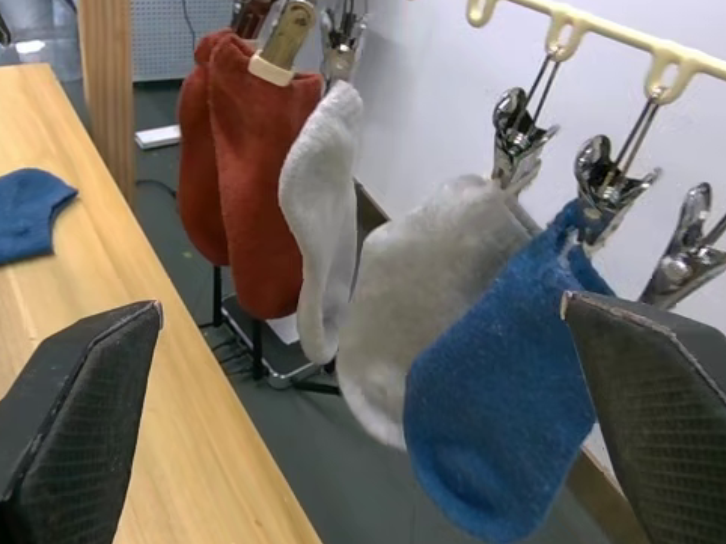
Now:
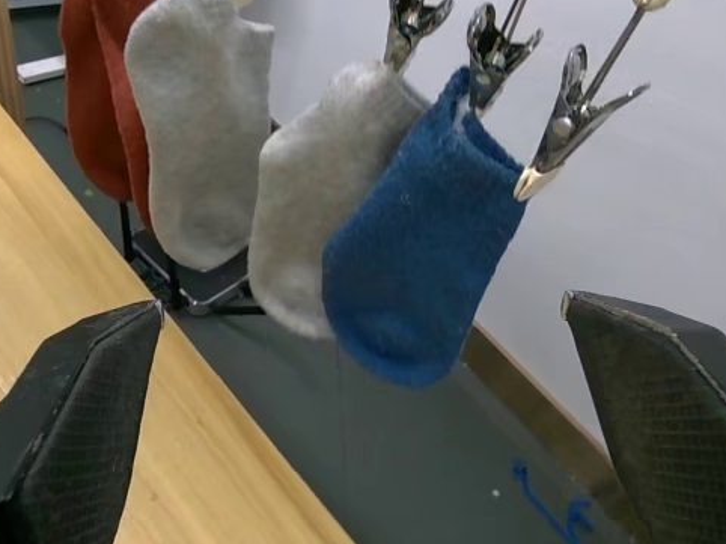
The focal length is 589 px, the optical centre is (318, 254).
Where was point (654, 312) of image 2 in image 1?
on the gripper
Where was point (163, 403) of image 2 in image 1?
[223, 496]
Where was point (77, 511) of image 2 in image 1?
on the gripper
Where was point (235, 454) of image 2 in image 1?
out of view
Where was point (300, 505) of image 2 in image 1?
out of view
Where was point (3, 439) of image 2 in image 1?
on the gripper
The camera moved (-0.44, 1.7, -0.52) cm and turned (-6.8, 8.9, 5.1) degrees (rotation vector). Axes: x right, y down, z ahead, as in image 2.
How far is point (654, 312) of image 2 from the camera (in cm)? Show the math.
In image 1: it moves with the camera, so can't triangulate
Estimated depth ≈ 8.8 cm
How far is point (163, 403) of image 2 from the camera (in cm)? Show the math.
In image 1: (223, 496)
Lens distortion: small
With the camera's turn undone = (223, 496) rotated by (6.8, -8.9, -5.1) degrees = (151, 436)
Parallax in y = 436 - 403 = 33 px
Pixels from centre = 436 - 254 = 182 px
Depth = (focal length × move down - pixels from centre × move ahead) / parallax = (589 × 1.7 - 182 × (-0.52)) / 33 = (1001.3 - (-94.64)) / 33 = 1095.94 / 33 = 33.2 cm
